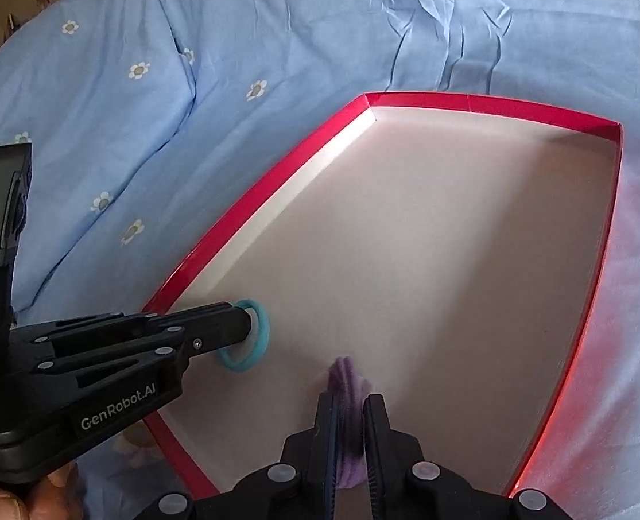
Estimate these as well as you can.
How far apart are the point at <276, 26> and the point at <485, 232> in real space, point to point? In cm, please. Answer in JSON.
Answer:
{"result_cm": 54}
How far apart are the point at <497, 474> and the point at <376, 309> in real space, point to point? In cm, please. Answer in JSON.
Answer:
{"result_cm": 9}
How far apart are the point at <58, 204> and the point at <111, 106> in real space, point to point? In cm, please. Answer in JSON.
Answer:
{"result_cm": 24}
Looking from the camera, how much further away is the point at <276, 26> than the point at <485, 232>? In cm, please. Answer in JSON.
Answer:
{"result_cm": 33}
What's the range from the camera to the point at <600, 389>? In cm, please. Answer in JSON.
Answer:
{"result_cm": 9}
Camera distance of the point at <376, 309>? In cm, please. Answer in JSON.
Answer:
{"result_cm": 16}
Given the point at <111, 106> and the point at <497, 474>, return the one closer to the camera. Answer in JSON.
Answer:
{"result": "point at <497, 474>"}
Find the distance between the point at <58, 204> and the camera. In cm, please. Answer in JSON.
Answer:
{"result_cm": 53}
